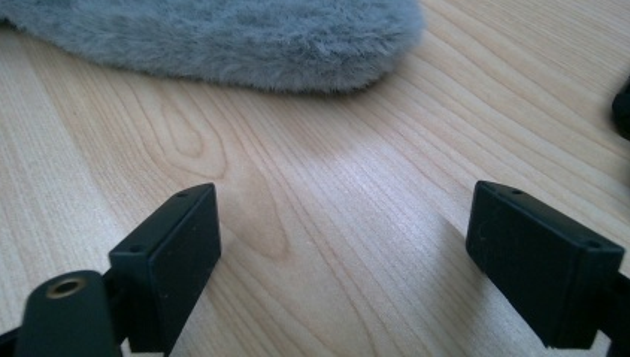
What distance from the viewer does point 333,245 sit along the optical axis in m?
0.103

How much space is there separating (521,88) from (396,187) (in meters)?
0.074

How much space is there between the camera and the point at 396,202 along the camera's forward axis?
0.110 m

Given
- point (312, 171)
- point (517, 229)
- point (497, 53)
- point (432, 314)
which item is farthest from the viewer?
point (497, 53)

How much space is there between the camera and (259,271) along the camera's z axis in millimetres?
99

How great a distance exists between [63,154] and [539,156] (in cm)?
17.6

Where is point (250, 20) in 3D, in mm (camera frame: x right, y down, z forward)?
(-22, -53, 108)

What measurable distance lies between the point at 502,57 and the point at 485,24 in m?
0.023

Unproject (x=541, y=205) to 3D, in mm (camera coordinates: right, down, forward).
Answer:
(49, 6, 70)

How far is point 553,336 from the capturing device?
60 millimetres

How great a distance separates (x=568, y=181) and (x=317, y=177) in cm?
8.8

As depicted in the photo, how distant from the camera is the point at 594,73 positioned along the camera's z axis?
13.9cm

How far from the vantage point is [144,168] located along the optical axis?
11.6 centimetres

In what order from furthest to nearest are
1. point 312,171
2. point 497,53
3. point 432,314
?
point 497,53 → point 312,171 → point 432,314

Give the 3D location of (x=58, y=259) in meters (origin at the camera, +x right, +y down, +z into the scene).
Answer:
(-0.079, 0.025, 0.100)

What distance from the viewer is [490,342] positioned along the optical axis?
0.294ft

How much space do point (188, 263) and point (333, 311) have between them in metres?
0.045

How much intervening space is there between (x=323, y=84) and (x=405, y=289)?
77 millimetres

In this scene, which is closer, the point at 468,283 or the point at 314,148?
the point at 468,283

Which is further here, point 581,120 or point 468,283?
point 581,120

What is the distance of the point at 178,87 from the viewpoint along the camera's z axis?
13.5cm

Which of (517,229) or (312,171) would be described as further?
(312,171)

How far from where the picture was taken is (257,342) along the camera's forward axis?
0.089 meters
